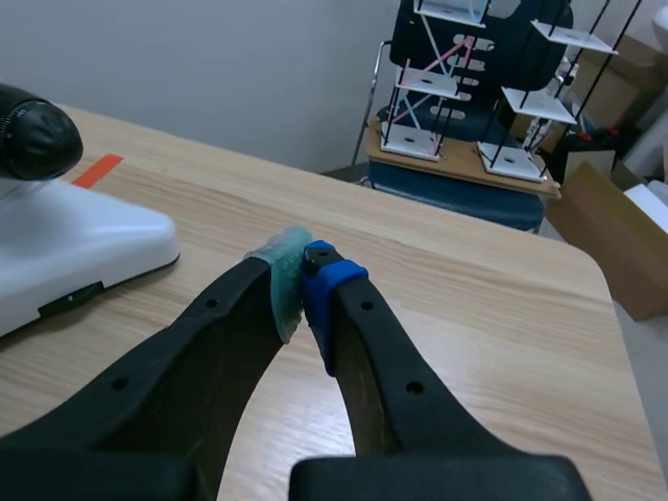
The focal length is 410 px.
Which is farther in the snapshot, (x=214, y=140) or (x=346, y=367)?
(x=214, y=140)

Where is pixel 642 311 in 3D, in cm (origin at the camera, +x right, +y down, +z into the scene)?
(99.9, 20.9, 133.4)

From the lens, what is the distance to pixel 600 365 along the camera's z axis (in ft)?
1.136

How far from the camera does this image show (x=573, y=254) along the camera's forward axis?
44.5cm

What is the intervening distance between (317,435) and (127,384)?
23.0cm

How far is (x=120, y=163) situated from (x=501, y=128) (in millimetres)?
1044

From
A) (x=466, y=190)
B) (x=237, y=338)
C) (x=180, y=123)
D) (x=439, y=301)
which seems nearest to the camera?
(x=237, y=338)

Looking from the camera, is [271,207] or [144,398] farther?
[271,207]

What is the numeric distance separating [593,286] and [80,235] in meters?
0.464

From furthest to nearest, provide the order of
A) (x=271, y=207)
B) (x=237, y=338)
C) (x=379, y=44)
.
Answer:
(x=379, y=44)
(x=271, y=207)
(x=237, y=338)

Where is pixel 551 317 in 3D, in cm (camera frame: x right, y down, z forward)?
(19.5, 6.4, 37.5)

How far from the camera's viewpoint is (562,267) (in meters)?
0.425

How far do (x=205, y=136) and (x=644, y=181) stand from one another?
1.614 meters

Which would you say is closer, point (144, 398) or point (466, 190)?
point (144, 398)

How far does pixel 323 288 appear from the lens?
0.336ft

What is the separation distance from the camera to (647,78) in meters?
1.474

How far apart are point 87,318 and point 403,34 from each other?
974mm

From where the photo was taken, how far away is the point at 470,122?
1176mm

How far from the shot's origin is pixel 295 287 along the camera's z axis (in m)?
0.120

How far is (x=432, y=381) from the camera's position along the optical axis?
0.069 m

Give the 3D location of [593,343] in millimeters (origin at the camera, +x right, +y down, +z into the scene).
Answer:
(226, 86, 362)

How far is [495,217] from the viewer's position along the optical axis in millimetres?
974

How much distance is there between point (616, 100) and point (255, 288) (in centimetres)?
193.1
